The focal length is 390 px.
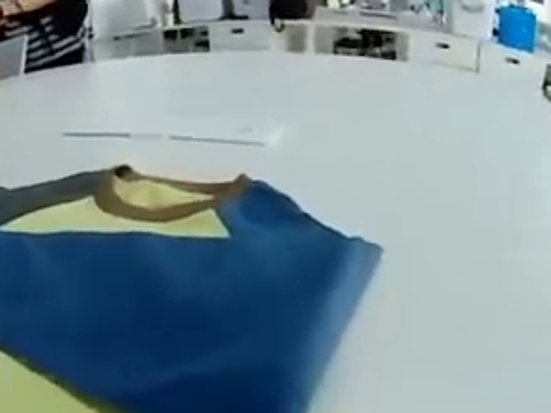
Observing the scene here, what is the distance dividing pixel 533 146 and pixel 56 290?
51.6 cm

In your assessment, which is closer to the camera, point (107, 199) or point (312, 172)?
point (107, 199)

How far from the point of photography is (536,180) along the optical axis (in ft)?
1.10

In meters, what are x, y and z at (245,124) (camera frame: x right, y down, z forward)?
(-0.033, -0.095, 0.450)

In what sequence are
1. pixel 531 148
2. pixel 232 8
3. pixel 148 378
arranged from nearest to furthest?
pixel 148 378 < pixel 531 148 < pixel 232 8

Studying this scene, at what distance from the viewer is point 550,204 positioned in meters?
0.30

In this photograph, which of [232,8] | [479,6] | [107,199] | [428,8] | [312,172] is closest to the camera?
[107,199]

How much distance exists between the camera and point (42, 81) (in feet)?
3.04

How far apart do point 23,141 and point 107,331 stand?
0.43m

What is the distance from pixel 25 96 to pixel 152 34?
210.1 cm

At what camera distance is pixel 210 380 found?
0.488ft

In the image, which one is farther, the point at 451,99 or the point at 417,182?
the point at 451,99

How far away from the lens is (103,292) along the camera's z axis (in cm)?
20.2

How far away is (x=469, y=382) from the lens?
155 millimetres

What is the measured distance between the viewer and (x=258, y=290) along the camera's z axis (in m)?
0.20

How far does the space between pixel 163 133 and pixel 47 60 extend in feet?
4.18

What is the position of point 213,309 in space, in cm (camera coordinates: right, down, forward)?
(-3.0, 5.1, 19.0)

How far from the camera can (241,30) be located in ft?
7.00

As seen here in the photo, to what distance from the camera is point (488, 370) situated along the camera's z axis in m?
0.16

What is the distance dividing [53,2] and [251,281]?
153.6cm

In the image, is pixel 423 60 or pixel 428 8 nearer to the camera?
pixel 423 60

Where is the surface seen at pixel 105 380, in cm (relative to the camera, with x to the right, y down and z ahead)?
(-7.5, 7.7, 15.2)

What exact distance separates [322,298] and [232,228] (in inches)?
3.44
